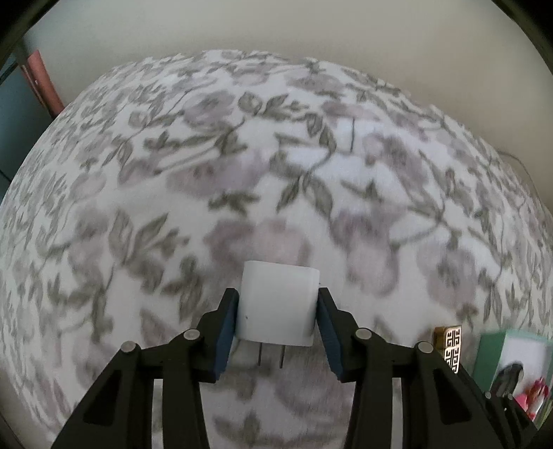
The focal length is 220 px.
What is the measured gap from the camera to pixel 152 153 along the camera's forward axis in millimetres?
184

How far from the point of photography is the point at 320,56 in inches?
11.32

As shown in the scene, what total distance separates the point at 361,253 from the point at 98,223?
219 millimetres

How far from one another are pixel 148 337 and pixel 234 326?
0.071 meters

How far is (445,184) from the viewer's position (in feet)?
0.567

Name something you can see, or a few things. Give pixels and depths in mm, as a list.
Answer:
- white plug adapter [277, 299]: 105 mm
- floral bedspread [170, 194]: 152 mm

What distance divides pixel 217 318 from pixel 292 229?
0.270 feet

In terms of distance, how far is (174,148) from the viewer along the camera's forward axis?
0.185 meters

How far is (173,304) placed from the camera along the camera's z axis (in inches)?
4.94

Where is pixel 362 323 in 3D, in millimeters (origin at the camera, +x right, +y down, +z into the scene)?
(56, 64, 122)

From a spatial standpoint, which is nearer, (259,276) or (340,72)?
(259,276)

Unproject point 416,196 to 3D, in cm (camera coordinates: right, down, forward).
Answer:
(12.4, -2.7, 16.2)

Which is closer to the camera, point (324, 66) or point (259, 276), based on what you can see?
point (259, 276)

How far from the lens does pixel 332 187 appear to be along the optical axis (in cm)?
16.3

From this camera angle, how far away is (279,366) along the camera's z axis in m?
0.111

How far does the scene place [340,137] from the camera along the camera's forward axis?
0.622ft

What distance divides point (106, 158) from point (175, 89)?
0.138 metres

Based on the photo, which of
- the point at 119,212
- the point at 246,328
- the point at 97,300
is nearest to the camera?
the point at 246,328
